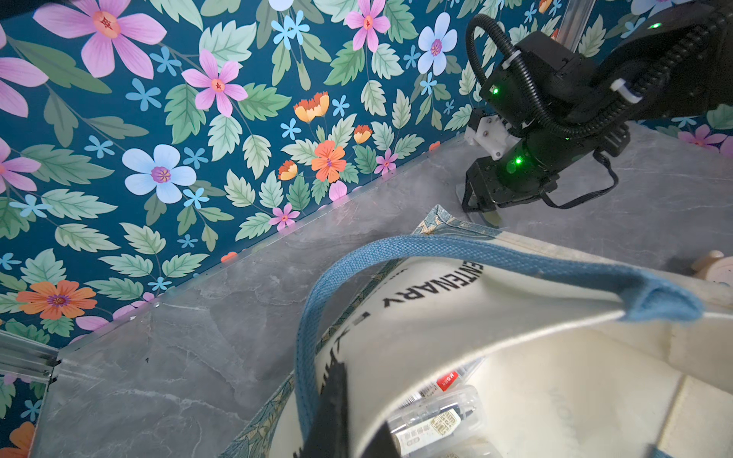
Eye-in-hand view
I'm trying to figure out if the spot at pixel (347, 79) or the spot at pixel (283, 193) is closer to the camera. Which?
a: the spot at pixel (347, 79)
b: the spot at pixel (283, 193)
a
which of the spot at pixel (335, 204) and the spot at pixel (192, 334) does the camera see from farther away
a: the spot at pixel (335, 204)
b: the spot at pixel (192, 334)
a
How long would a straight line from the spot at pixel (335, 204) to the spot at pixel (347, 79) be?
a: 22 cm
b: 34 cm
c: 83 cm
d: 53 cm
a
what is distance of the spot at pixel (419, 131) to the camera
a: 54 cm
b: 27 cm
a
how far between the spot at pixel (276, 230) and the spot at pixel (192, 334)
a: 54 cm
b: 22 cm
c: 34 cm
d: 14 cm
b
